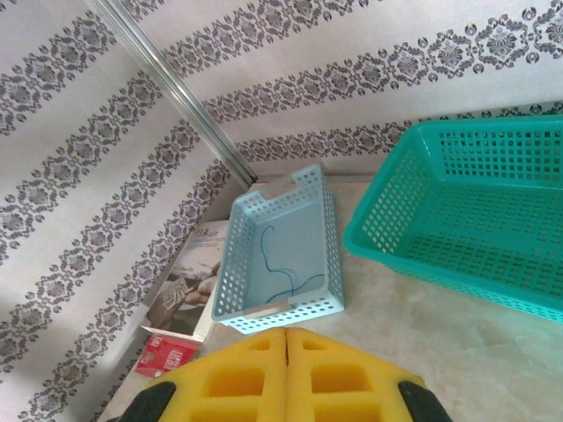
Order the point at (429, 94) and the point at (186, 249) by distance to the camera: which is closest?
The point at (429, 94).

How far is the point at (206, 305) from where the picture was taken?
650 mm.

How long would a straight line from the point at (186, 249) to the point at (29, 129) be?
384 mm.

